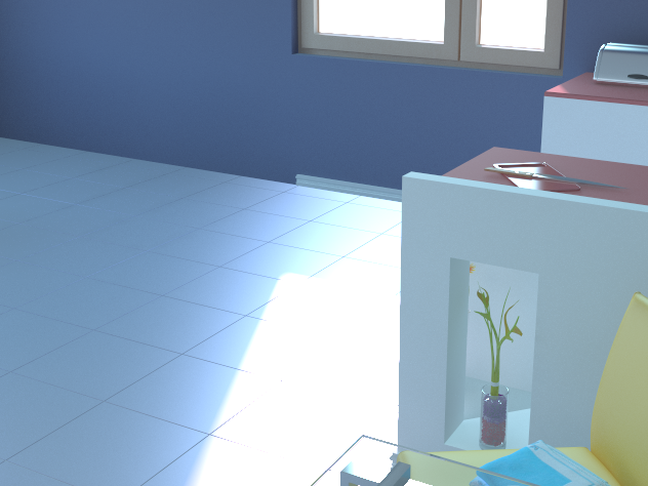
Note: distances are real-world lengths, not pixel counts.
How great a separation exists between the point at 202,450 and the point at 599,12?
8.48ft

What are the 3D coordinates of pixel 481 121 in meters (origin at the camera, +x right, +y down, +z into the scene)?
(0.76, -0.59, 4.32)

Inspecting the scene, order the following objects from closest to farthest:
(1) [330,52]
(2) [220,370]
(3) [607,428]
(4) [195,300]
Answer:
(3) [607,428] < (2) [220,370] < (4) [195,300] < (1) [330,52]

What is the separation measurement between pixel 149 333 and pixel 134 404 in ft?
1.61

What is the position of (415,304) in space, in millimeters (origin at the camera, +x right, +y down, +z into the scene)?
(222, 147, 2201)

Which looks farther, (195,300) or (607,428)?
(195,300)

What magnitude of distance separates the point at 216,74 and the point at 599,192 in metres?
3.28

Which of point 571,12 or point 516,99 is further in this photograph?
point 516,99

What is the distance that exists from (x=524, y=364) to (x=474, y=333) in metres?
0.16

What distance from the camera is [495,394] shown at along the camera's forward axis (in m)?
2.20

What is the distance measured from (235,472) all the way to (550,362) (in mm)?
883

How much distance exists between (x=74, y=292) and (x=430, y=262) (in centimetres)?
188

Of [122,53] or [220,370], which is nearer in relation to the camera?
[220,370]

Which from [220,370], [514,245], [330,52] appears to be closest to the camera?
[514,245]

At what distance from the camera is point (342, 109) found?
4.71 meters

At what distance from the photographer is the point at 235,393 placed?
2.81m

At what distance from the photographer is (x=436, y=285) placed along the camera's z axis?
216 centimetres

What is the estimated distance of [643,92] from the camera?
11.4 ft

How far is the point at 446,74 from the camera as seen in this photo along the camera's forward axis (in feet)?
14.3

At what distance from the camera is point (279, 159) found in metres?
5.02

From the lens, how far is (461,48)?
4.31 meters

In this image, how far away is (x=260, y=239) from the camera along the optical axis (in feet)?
13.6

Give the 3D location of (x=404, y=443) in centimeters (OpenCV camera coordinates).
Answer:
(21, 51, 234)
